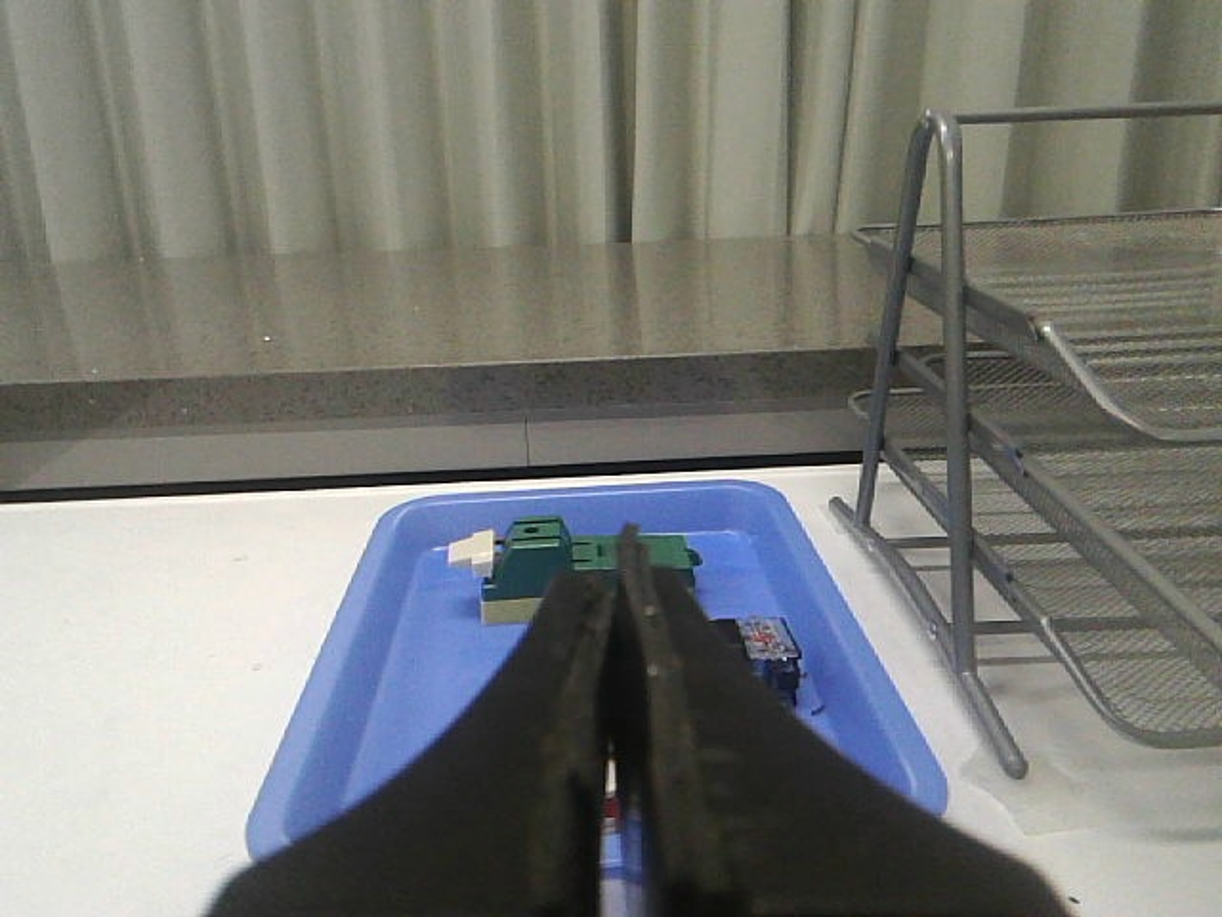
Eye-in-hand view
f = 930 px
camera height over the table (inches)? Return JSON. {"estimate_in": 11.3}
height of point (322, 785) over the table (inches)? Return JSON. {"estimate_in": 0.8}
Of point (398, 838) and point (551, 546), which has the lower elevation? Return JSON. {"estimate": "point (551, 546)"}
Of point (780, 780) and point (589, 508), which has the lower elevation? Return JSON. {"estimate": "point (589, 508)"}
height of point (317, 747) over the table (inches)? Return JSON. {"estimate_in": 1.1}
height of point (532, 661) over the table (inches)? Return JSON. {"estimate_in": 9.2}
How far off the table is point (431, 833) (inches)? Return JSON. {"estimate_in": 9.4}
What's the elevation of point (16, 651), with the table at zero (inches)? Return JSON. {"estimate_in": 0.0}
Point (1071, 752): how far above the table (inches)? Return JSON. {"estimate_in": 0.0}
